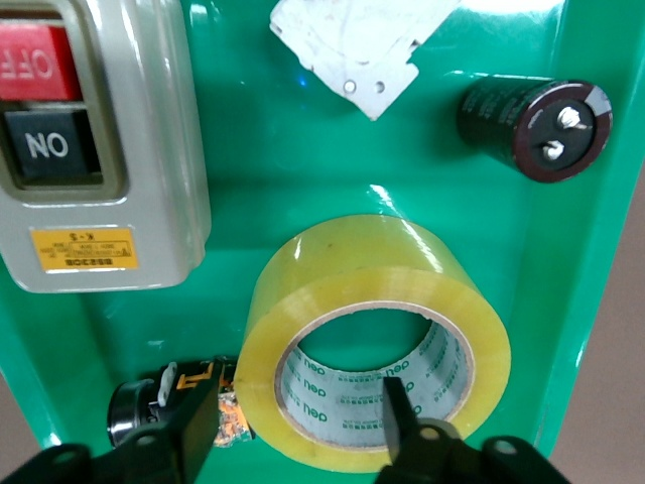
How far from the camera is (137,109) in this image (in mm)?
107

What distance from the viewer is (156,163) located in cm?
11.4

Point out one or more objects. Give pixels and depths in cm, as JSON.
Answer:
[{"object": "green tray", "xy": [302, 151], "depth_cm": 16.2}, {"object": "tape", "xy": [373, 272], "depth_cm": 13.4}, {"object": "black capacitor", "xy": [533, 117], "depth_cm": 11.3}, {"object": "grey switch box", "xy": [102, 151], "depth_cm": 10.8}]

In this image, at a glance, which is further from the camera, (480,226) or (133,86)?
(480,226)

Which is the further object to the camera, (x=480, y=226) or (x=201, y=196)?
(x=480, y=226)

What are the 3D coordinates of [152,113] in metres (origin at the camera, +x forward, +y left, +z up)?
(0.110, 0.049, 0.038)

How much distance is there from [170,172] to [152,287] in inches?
1.57

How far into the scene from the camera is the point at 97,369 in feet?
0.65

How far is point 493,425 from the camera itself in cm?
22.8

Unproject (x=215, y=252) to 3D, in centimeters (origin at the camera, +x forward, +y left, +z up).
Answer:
(18.0, 5.1, -0.3)

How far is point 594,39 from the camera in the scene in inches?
5.45

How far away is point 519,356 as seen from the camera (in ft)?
0.67

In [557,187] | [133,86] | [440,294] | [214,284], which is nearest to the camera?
[133,86]

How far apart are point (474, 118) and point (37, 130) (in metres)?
0.14

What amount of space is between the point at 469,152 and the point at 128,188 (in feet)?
0.43

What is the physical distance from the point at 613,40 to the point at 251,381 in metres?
0.18

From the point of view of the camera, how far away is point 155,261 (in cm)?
12.7

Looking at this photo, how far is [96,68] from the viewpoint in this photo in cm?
10.1
